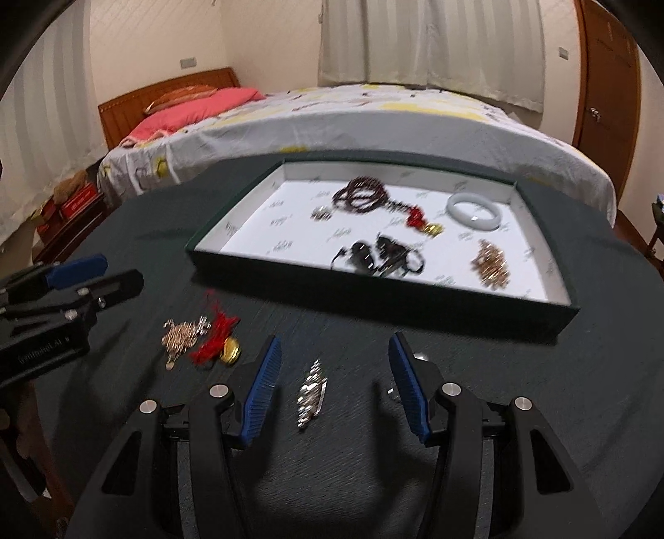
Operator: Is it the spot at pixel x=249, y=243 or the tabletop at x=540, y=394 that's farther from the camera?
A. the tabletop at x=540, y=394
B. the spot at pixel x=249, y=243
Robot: B.
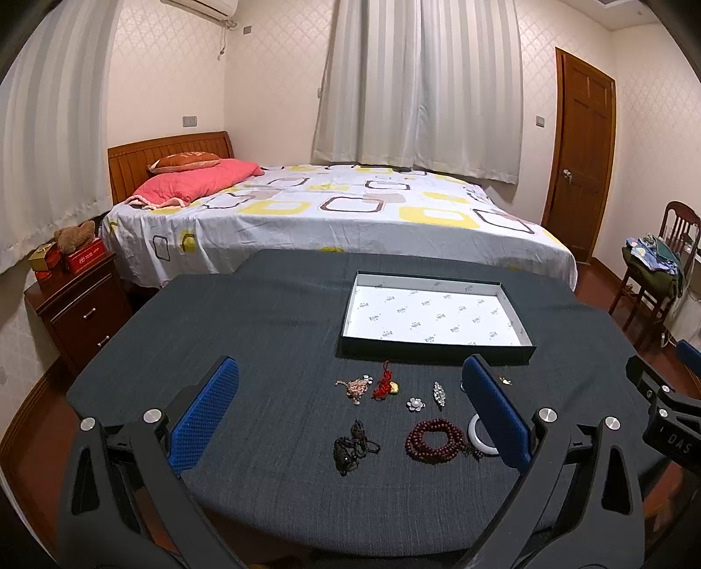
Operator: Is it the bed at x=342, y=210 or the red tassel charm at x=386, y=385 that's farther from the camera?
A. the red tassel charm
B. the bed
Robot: B.
